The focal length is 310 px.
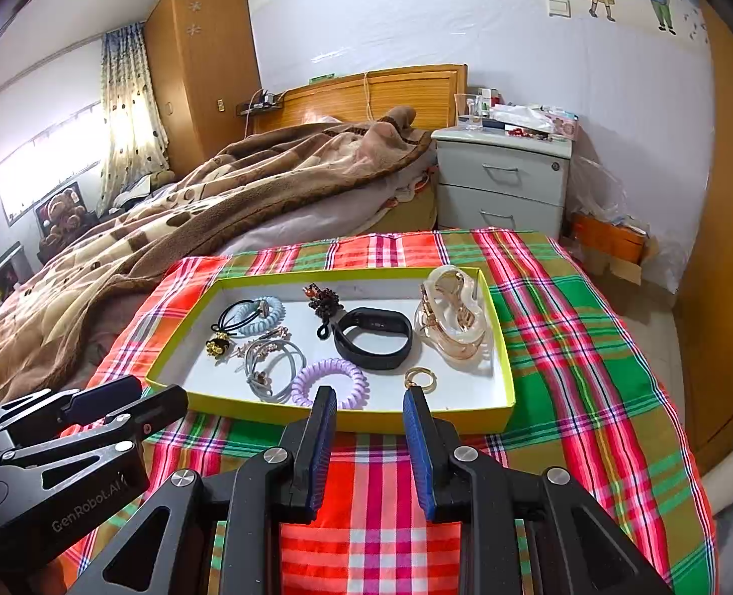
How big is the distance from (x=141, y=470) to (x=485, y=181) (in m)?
0.92

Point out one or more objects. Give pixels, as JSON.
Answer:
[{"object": "lilac spiral tie", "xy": [330, 383]}, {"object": "ring", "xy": [420, 377]}, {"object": "black band", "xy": [372, 338]}]

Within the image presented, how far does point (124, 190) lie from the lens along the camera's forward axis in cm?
178.7

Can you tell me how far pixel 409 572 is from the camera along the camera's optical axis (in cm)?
11.4

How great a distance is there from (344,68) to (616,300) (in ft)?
5.55

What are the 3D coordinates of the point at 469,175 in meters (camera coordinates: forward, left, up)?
(0.812, -0.294, 0.356)

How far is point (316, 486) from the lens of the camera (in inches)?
2.80

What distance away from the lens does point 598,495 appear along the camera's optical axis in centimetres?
12.1

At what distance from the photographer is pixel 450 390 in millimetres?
208

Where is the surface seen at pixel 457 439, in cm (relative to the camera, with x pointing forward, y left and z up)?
(8.6, -2.8, -4.3)

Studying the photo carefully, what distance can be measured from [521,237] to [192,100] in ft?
6.70

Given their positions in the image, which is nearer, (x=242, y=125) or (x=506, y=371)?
(x=506, y=371)

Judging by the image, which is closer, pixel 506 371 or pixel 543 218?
pixel 506 371

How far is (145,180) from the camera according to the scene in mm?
1820

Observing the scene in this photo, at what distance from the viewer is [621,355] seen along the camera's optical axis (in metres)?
0.20

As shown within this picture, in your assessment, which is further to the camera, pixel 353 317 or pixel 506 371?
pixel 353 317

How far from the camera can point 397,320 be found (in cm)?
25.3

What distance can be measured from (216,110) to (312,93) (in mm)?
683
